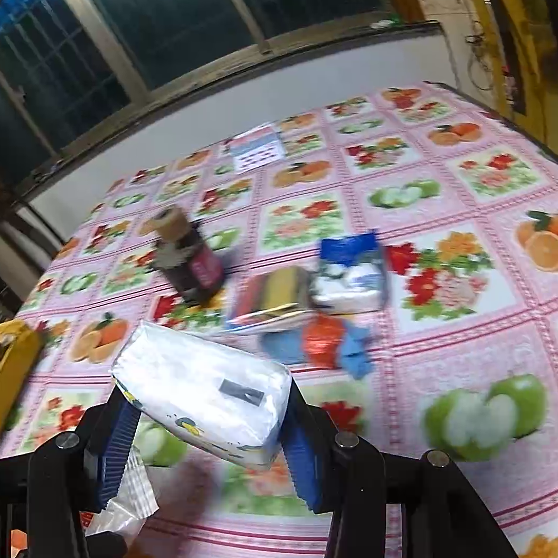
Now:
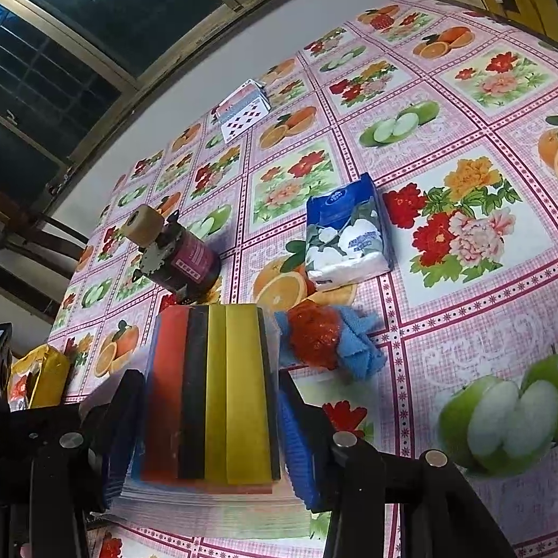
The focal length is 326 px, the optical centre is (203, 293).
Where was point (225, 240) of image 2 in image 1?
[231, 257]
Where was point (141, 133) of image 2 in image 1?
[139, 145]
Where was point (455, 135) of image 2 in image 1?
[450, 212]
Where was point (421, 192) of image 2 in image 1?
[415, 250]
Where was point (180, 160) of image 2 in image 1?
[185, 179]
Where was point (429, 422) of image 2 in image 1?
[413, 420]
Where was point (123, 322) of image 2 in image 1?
[109, 314]
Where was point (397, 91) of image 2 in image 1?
[406, 166]
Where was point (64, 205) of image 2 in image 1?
[44, 195]
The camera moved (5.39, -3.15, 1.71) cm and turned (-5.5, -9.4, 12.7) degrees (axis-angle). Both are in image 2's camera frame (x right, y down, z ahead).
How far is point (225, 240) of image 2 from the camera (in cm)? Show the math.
Match in image 1: (231, 257)
Lens distortion: small
Corrected for the turn = (231, 257) rotated by (5.5, 9.4, -12.7) degrees = (274, 212)
Shift in x = 274 − 225 = 49 px
Pixels from centre = 274 − 203 = 71 px
Depth = (focal length × move right − pixels from centre × move ahead) / shift = (326 × 5.39 − 71 × 1.71) / 49 = (1757.14 − 121.41) / 49 = 1635.73 / 49 = 33.4 cm
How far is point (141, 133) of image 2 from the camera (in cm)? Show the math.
Match in image 1: (139, 145)
Lens distortion: too large to triangulate
Estimated depth ≈ 141.1 cm
